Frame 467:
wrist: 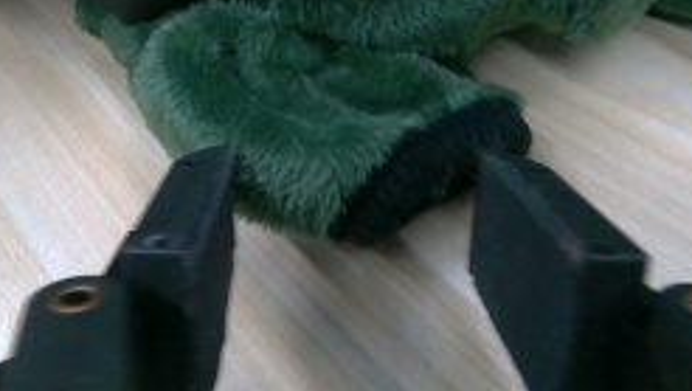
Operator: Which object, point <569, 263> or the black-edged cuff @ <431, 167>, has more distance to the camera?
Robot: The black-edged cuff @ <431, 167>.
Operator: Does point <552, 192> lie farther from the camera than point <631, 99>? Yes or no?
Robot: No.
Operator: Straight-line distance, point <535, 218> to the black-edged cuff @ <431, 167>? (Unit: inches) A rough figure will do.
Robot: 1 in.
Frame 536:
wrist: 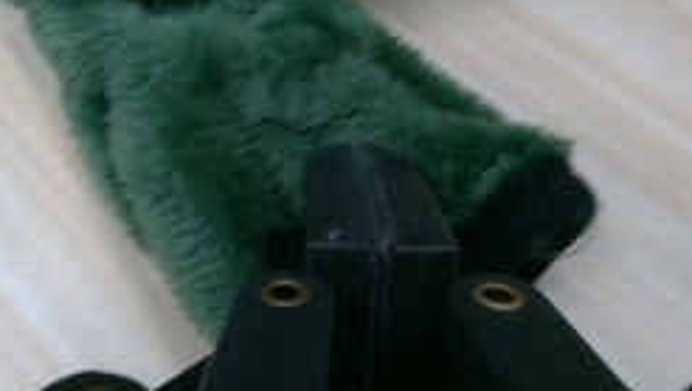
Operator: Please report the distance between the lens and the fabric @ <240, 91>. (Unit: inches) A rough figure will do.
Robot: 4 in.
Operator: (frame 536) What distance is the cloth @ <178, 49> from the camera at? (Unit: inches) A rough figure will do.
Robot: 4 in.
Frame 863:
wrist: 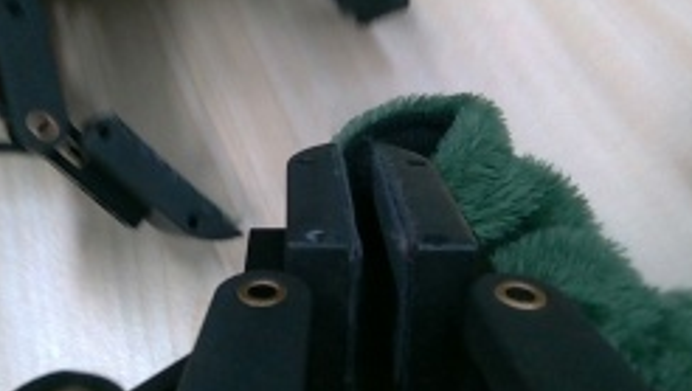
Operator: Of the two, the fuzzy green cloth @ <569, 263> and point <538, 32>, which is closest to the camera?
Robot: The fuzzy green cloth @ <569, 263>.
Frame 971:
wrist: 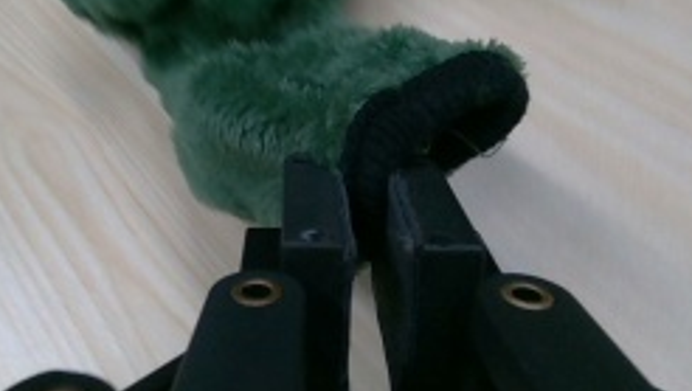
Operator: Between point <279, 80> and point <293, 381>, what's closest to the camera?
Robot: Point <293, 381>.
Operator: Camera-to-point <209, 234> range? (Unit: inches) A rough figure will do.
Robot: 6 in.
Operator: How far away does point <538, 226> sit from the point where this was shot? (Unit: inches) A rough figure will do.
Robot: 6 in.
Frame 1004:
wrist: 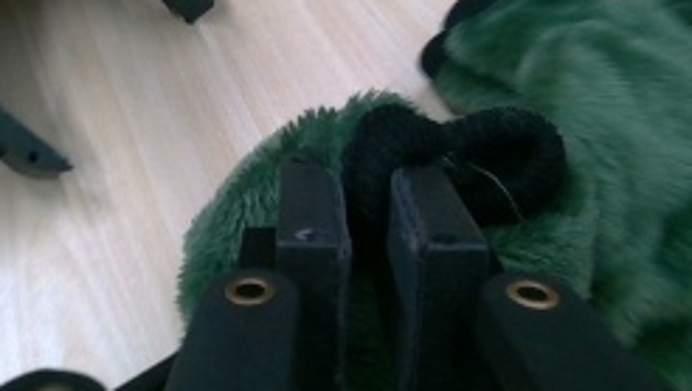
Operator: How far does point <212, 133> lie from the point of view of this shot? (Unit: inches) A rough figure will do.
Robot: 8 in.
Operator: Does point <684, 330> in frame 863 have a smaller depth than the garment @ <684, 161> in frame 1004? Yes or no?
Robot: Yes.
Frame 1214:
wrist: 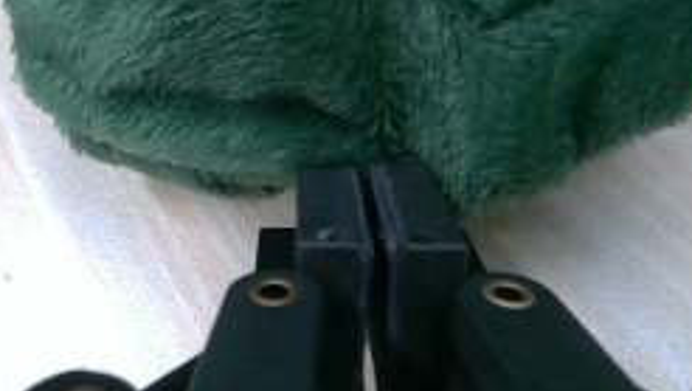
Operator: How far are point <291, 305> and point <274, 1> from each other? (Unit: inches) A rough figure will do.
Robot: 2 in.
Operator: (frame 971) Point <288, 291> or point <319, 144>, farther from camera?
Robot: Point <319, 144>.
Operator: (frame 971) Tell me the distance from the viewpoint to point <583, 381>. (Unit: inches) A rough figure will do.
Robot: 2 in.
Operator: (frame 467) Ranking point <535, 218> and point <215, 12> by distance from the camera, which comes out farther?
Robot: Point <215, 12>.
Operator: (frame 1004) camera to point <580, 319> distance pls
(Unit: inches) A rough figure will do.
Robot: 3 in.
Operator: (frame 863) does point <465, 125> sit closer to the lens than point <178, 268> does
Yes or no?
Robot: Yes.
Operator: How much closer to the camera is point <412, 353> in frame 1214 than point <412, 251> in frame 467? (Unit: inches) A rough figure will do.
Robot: 2 in.
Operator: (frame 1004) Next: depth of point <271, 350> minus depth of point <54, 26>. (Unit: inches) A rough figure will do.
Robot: -7 in.
